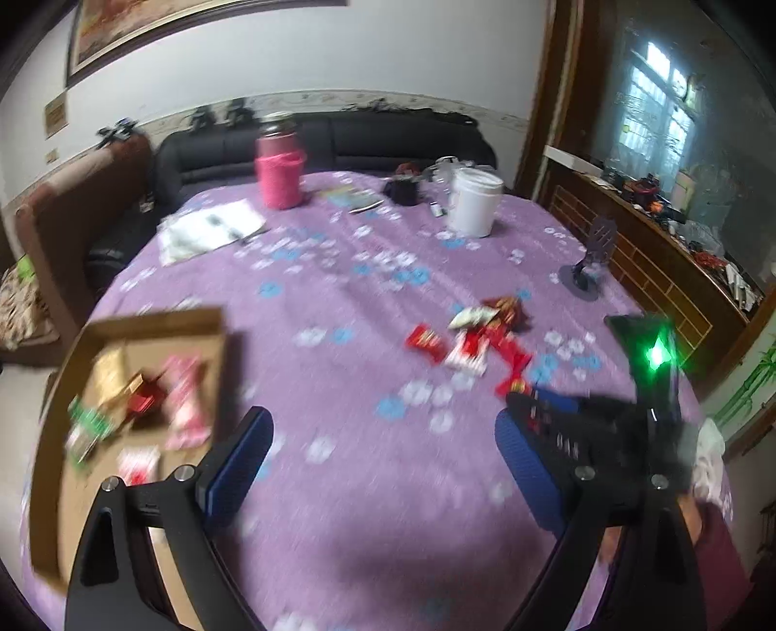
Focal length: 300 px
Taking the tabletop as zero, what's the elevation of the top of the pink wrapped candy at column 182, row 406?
27 millimetres
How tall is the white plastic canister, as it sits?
98 millimetres
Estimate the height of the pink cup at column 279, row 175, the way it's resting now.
99 millimetres
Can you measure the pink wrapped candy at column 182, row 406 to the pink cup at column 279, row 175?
419 millimetres
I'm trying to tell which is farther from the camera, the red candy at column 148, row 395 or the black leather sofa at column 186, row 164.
The black leather sofa
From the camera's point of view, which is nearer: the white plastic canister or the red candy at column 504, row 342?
The red candy
